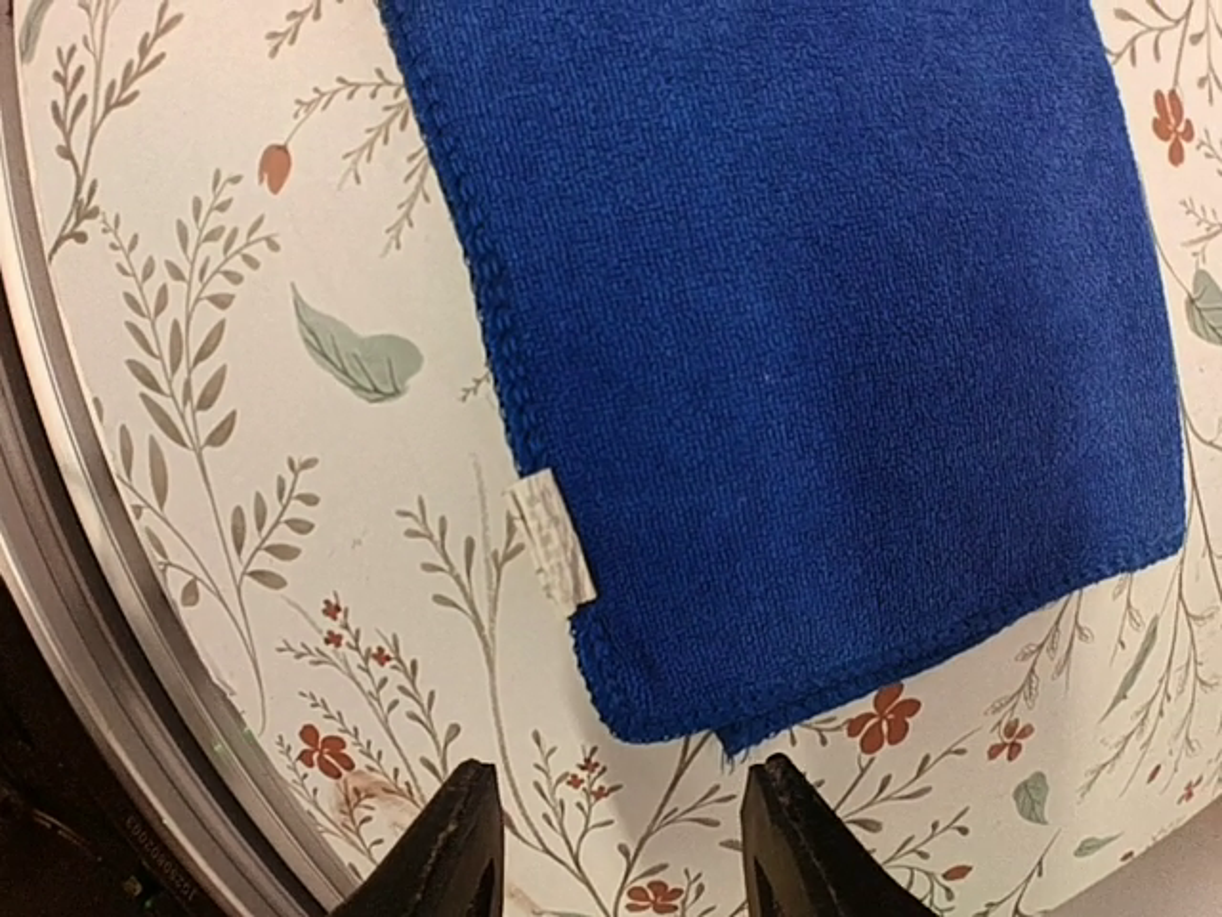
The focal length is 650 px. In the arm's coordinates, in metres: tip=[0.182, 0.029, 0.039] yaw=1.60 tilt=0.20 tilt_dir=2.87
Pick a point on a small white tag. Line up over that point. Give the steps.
Small white tag: at (537, 501)
Spot straight below the gripper: (611, 683)
Gap right in the picture: about -0.012 m
Gap up in the picture: about 0.037 m
Picture right, in the arm's axes = (cos(yaw), sin(yaw)) = (cos(1.60), sin(1.60)) = (-0.029, 1.000)
Picture up, in the arm's axes = (-sin(yaw), cos(yaw)) = (-1.000, -0.029)
Move = gap right * picture right + gap up * picture up = -0.012 * (-0.029, 1.000) + 0.037 * (-1.000, -0.029) = (-0.037, -0.013) m
Target = tip + move = (0.182, 0.029) + (-0.037, -0.013) = (0.145, 0.016) m
Length of the move = sqrt((-0.037)^2 + (-0.013)^2) = 0.039 m
Lined up to begin with (within 0.02 m)? 0.039 >= 0.02, so no
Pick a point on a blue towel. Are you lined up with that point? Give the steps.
Blue towel: at (812, 256)
Spot straight below the gripper: (611, 683)
Gap right in the picture: about 0.036 m
Gap up in the picture: about 0.080 m
Picture right, in the arm's axes = (cos(yaw), sin(yaw)) = (cos(1.60), sin(1.60)) = (-0.029, 1.000)
Picture up, in the arm's axes = (-sin(yaw), cos(yaw)) = (-1.000, -0.029)
Move = gap right * picture right + gap up * picture up = 0.036 * (-0.029, 1.000) + 0.080 * (-1.000, -0.029) = (-0.081, 0.034) m
Target = tip + move = (0.182, 0.029) + (-0.081, 0.034) = (0.101, 0.063) m
Length of the move = sqrt((-0.081)^2 + 0.034^2) = 0.088 m
Lined up (within 0.02 m)? 0.088 >= 0.02, so no
